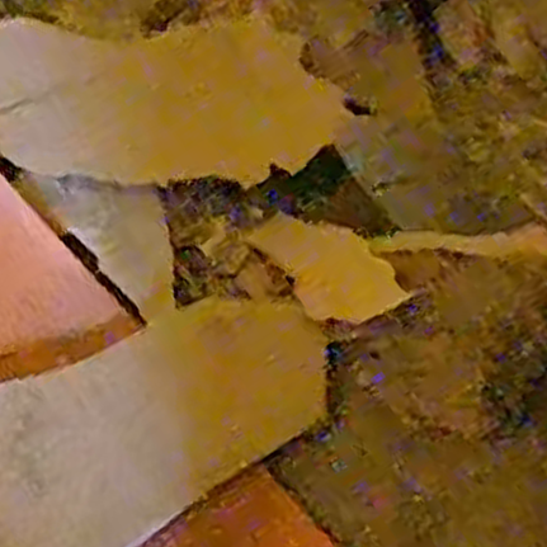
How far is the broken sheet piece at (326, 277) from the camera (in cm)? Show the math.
Endpoints: (278, 215), (367, 322)
Real size ≈ 7.1 cm
Size in pixels = √((367 − 278)² + (322 − 215)²) = 139 px
Focal length ≈ 1010 px
Distance from the camera = focal length × real size / size in pixels = 1010 × 7.1 / 139 = 51.6 cm
